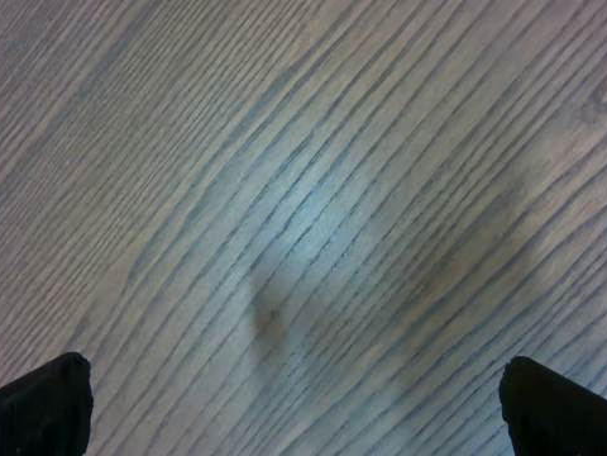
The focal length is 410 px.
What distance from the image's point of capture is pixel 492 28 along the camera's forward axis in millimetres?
186

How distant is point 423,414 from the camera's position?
0.616 feet

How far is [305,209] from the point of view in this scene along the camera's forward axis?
19.9 centimetres

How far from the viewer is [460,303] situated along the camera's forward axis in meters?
0.186

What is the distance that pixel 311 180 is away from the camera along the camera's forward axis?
19.9 centimetres

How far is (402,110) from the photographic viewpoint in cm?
19.2

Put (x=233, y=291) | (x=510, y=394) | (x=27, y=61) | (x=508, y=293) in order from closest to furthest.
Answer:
1. (x=510, y=394)
2. (x=508, y=293)
3. (x=233, y=291)
4. (x=27, y=61)

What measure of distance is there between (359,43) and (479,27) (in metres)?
0.055

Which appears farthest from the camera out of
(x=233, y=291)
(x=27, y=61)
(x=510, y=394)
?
(x=27, y=61)

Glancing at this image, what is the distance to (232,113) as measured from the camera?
0.677 ft

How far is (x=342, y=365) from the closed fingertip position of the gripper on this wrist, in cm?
10.5

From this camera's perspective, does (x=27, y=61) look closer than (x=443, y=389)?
No

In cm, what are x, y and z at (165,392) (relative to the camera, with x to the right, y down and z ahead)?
(-7.1, 8.4, 20.9)

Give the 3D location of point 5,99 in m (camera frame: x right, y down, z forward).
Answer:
(-0.168, -0.072, 0.230)

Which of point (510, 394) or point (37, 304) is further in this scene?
point (37, 304)

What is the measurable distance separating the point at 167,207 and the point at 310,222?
7.5 cm

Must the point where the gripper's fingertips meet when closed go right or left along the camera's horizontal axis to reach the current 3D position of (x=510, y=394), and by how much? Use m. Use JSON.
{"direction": "right", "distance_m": 0.046}

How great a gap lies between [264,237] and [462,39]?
0.131 metres

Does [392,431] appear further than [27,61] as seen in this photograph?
No

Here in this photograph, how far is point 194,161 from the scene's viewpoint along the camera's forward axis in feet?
0.686

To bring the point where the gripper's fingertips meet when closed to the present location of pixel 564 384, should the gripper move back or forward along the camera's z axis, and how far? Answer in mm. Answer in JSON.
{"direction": "back", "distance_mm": 18}

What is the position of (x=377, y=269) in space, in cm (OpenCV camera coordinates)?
(3.5, 1.9, 19.3)

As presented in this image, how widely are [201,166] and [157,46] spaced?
0.069 meters

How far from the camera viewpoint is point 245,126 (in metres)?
0.205

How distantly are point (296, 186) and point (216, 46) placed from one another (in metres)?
0.084

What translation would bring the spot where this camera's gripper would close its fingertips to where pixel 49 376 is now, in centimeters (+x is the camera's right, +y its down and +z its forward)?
(-5.0, -0.5, -1.5)

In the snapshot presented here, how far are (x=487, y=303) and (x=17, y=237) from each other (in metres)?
0.247
